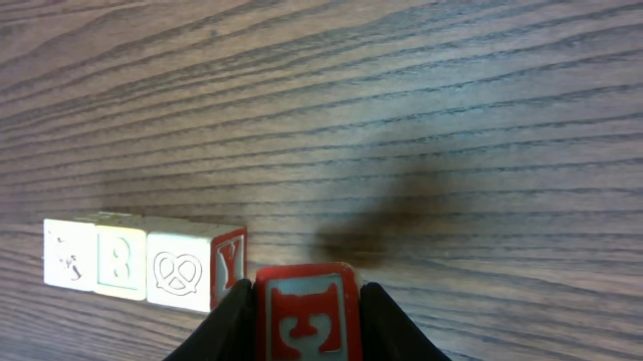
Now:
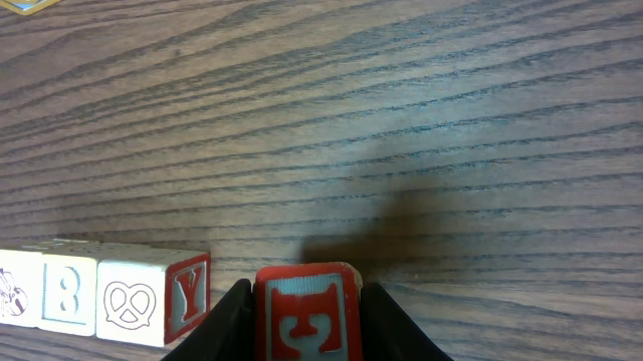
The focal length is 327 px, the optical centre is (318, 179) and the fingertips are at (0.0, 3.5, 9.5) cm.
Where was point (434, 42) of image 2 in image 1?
[473, 23]
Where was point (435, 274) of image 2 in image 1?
[465, 251]
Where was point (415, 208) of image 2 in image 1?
[447, 187]
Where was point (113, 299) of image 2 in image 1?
[161, 267]
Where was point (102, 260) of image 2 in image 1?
[151, 231]
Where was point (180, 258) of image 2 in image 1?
[221, 231]
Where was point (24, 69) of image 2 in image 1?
[65, 49]
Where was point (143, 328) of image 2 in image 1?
[190, 294]
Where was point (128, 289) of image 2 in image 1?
[175, 259]
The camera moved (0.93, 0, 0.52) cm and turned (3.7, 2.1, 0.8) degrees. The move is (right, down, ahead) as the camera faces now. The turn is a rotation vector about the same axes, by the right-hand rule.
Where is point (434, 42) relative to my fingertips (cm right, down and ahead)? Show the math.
Same point in image 1: (473, 23)
Lens distortion: small
Corrected for the turn = (473, 23) rotated by (-3.7, -2.1, -0.8) degrees = (453, 48)
Shift in x = 453 - 434 = 19 px
Pixels from centre = 453 - 318 = 135 px
Depth = (focal length * move right - pixels from centre * move ahead) / shift = (327 * 0.93 - 135 * 0.52) / 19 = (304.11 - 70.2) / 19 = 233.91 / 19 = 12.3 cm
Right of the camera = (x - centre x) * depth / focal length = (434 - 318) * 12.3 / 327 = 4.4 cm
Down from the camera = (y - centre y) * depth / focal length = (42 - 179) * 12.3 / 327 = -5.2 cm
From the fingertips = (right, down, depth) - fingertips = (4.4, -5.2, 12.3) - (0.0, 3.5, 9.5) = (4.4, -8.7, 2.8) cm
Between the fingers? no
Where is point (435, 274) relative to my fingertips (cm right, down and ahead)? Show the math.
Same point in image 1: (465, 251)
Lens distortion: small
Corrected for the turn = (465, 251) rotated by (-3.7, -2.1, -0.8) degrees = (454, 270)
Shift in x = 454 - 435 = 19 px
Pixels from centre = 454 - 318 = 136 px
Depth = (focal length * move right - pixels from centre * move ahead) / shift = (327 * 0.93 - 136 * 0.52) / 19 = (304.11 - 70.72) / 19 = 233.39 / 19 = 12.3 cm
Right of the camera = (x - centre x) * depth / focal length = (435 - 318) * 12.3 / 327 = 4.4 cm
Down from the camera = (y - centre y) * depth / focal length = (274 - 179) * 12.3 / 327 = 3.6 cm
From the fingertips = (right, down, depth) - fingertips = (4.4, 3.6, 12.3) - (0.0, 3.5, 9.5) = (4.4, 0.1, 2.8) cm
Between the fingers? no
